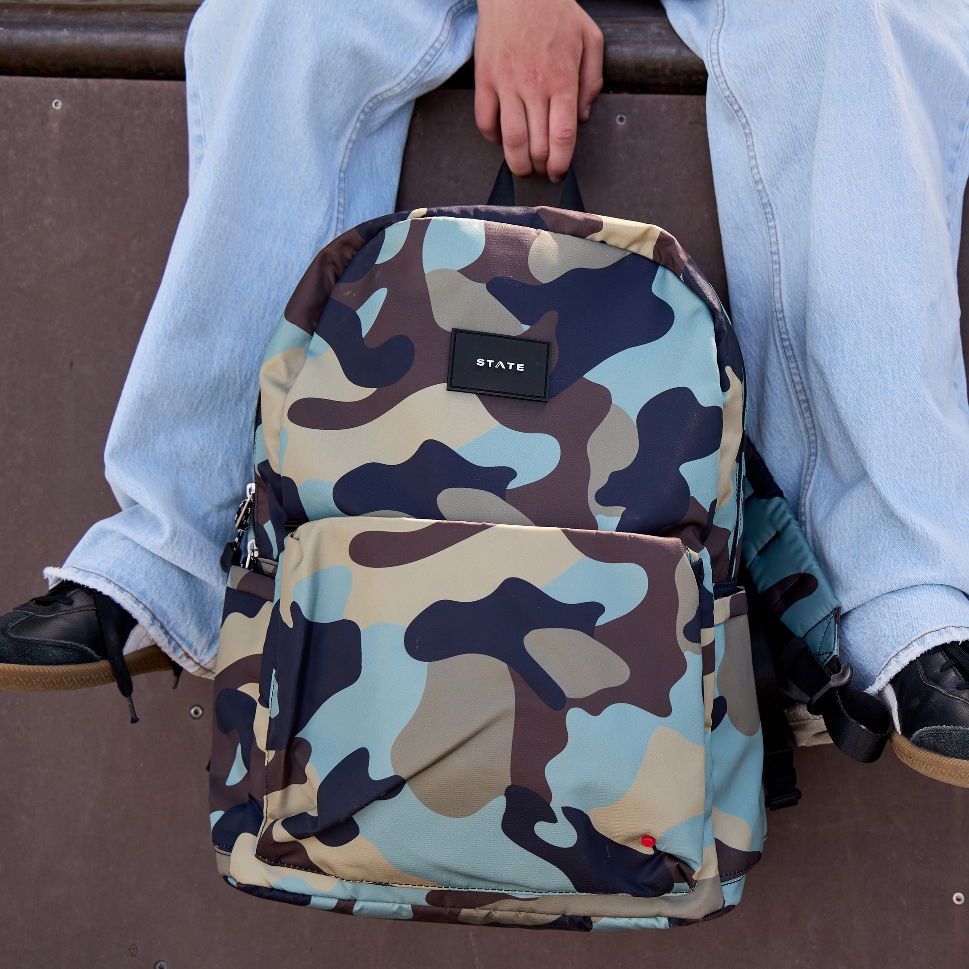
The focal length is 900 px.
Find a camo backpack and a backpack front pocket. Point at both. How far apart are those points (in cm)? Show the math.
Camo backpack: pixel (495, 582), depth ≈ 49.1 cm
Backpack front pocket: pixel (485, 707), depth ≈ 48.3 cm
Offset across the image ≈ 6.6 cm
Depth offset = 49.1 − 48.3 = 0.8 cm
Total distance = √(offset across the image² + depth offset²) = √(6.6² + 0.8²) = 6.6 cm
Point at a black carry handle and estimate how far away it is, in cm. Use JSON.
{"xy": [508, 190], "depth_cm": 63.9}
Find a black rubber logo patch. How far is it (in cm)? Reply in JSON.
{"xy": [498, 365], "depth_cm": 51.3}
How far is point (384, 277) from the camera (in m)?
0.535
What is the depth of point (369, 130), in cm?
66.2
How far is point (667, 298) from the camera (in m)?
0.535
